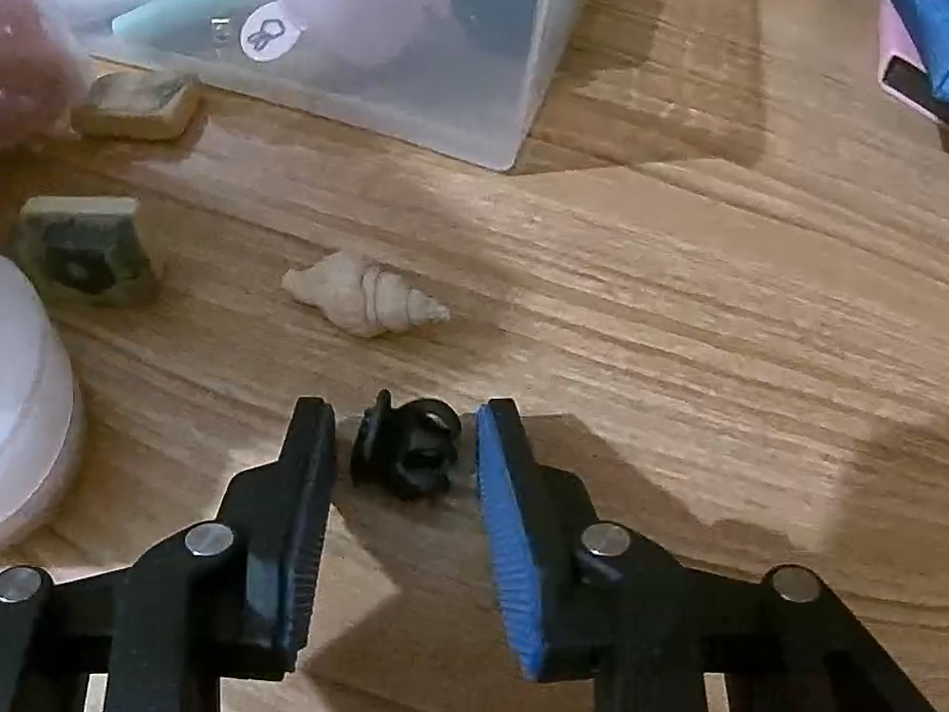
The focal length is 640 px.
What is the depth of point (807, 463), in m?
0.12
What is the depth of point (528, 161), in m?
0.18
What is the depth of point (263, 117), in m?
0.19
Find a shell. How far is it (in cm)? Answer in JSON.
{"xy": [361, 297], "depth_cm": 13.7}
